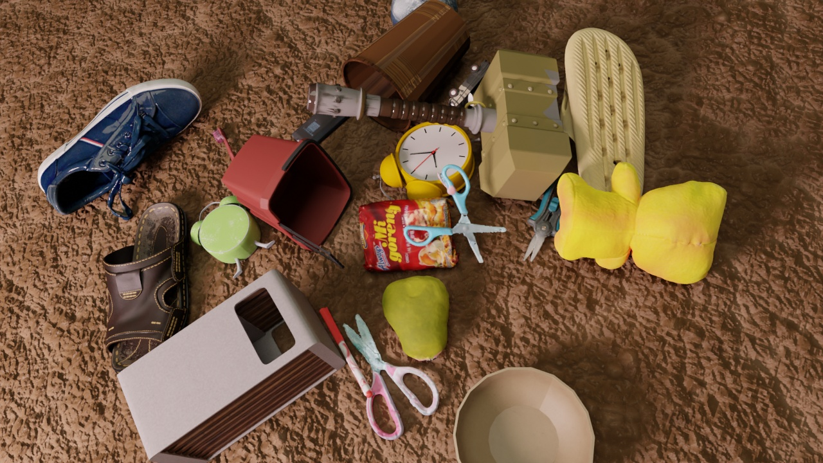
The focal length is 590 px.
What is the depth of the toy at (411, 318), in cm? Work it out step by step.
Edges: (417, 275), (417, 360)
Physical span parallel to the image plane ≈ 10.8 cm
Apparent span = 360 - 275 = 85 px
Distance from the camera = focal length · physical span / apparent span = 590 · 10.8 / 85 = 75.0 cm
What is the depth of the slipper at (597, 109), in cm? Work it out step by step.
Edges: (603, 29), (603, 190)
Physical span parallel to the image plane ≈ 22.0 cm
Apparent span = 190 - 29 = 161 px
Distance from the camera = focal length · physical span / apparent span = 590 · 22.0 / 161 = 80.6 cm
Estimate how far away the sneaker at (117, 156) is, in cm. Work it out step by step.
Edges: (57, 211), (196, 88)
Physical span parallel to the image plane ≈ 29.5 cm
Apparent span = √((196 - 57)² + (211 - 88)²) = 186 px
Distance from the camera = focal length · physical span / apparent span = 590 · 29.5 / 186 = 93.6 cm
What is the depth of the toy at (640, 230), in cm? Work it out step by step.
Edges: (557, 191), (719, 227)
Physical span parallel to the image plane ≈ 20.0 cm
Apparent span = √((719 - 557)² + (227 - 191)²) = 166 px
Distance from the camera = focal length · physical span / apparent span = 590 · 20.0 / 166 = 71.1 cm
